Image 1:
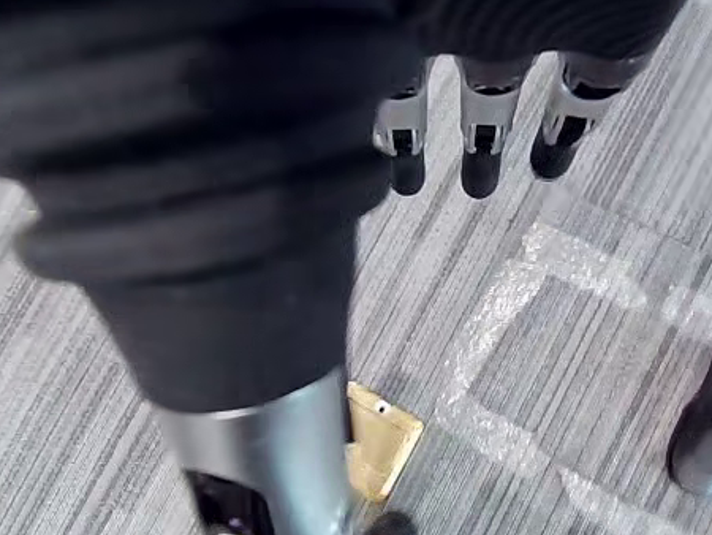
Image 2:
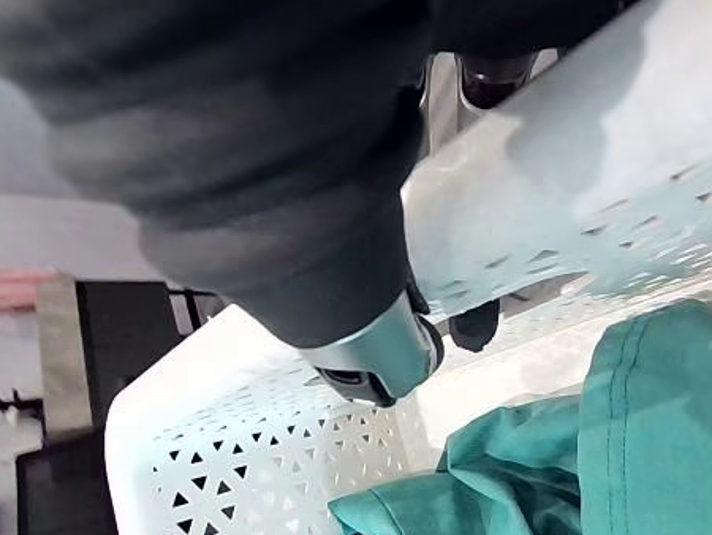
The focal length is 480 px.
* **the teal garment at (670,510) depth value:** 11.0 centimetres
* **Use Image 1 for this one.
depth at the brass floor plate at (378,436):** 55.9 centimetres
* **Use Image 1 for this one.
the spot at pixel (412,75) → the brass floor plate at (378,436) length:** 55.1 centimetres
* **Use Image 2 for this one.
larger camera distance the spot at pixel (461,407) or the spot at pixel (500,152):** The spot at pixel (461,407)
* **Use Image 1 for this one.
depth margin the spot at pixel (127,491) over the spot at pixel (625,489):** 11.7 centimetres
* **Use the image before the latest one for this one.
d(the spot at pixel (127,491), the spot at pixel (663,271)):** 71.4 centimetres
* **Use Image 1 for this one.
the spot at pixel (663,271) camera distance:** 53.6 centimetres
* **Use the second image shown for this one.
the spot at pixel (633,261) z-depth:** 12.1 centimetres
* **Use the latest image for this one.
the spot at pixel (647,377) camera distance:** 12.4 centimetres
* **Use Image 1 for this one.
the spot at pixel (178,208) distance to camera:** 5.6 centimetres
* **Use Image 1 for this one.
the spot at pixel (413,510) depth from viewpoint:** 53.7 centimetres
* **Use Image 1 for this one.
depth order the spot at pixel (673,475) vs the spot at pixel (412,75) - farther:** The spot at pixel (673,475)
